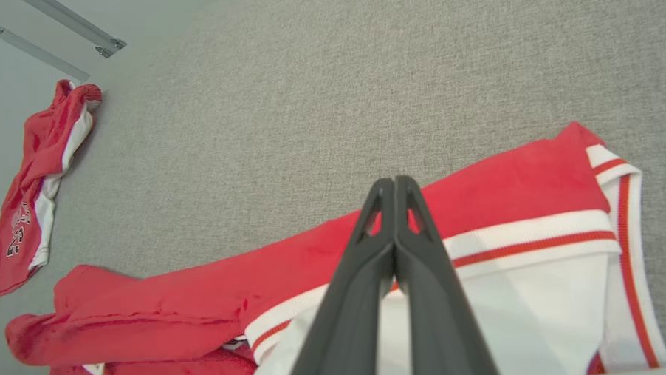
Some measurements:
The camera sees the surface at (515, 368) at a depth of 12.1 centimeters.
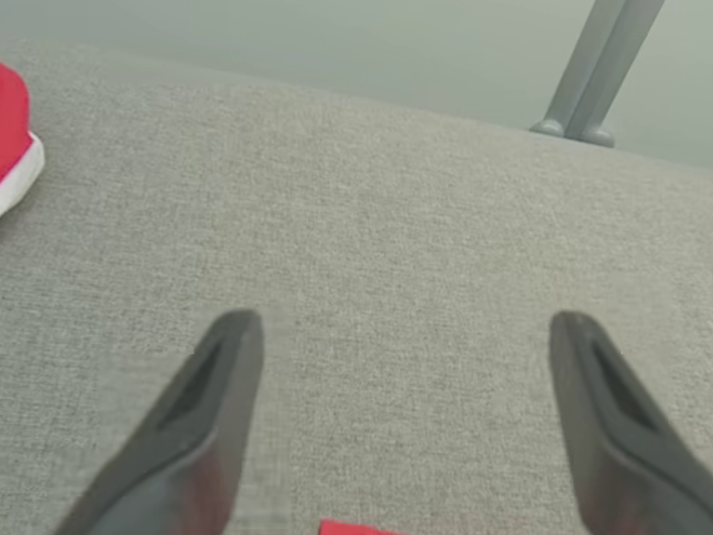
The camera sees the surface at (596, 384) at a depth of 8.9 centimeters.
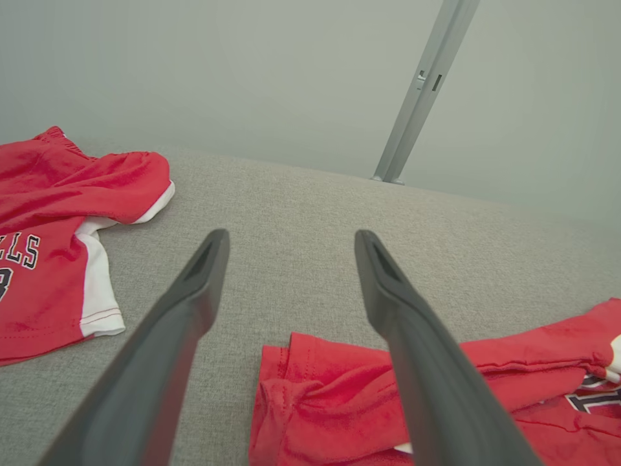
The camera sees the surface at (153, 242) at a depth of 26.7 centimeters.
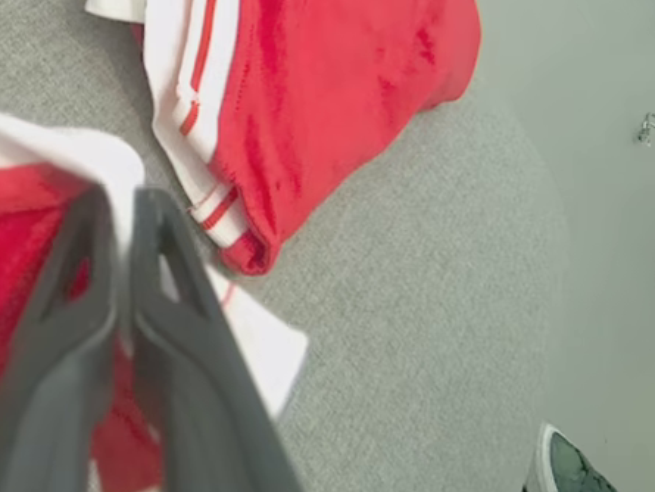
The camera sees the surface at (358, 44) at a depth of 33.4 centimeters.
